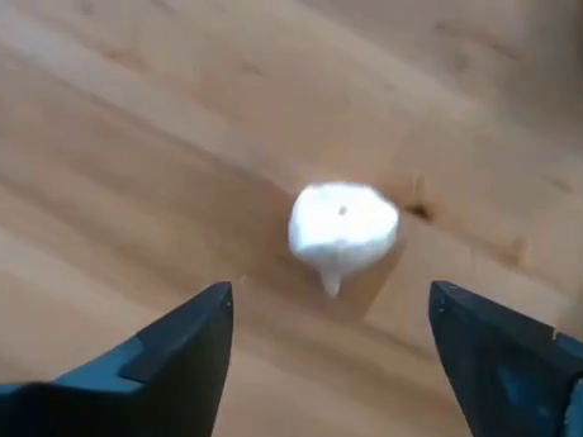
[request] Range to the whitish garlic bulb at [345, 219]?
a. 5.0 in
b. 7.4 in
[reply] a
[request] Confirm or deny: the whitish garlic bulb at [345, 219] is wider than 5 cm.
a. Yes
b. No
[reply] b
